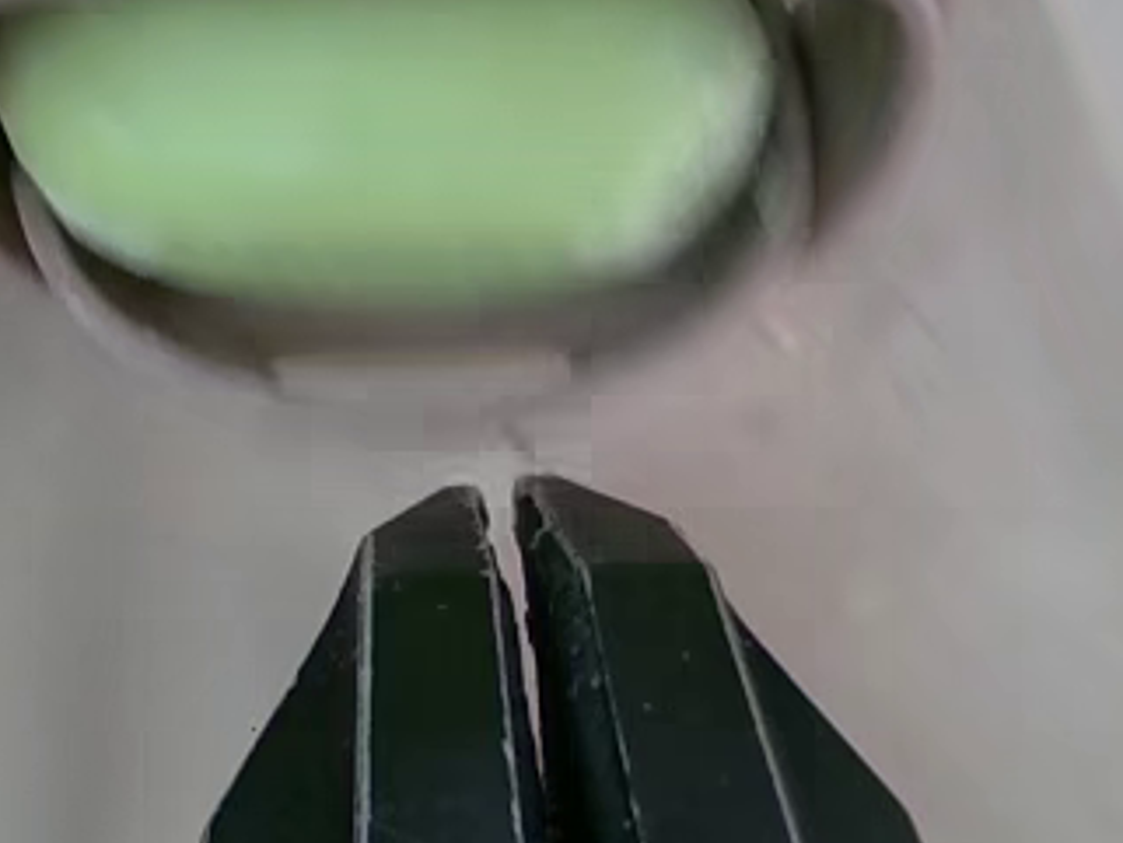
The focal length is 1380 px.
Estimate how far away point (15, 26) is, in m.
0.078
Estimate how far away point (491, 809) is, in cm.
6.2
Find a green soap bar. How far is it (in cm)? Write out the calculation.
Position in the image: (302, 138)
Edge pixels: (17, 152), (762, 133)
Span in the image = √((762 − 17)² + (152 − 133)²) = 745 px
True span ≈ 4.4 cm
Distance = focal length × true span / span in the image = 1380 × 4.4 / 745 = 8.2 cm
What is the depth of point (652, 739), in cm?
6.5
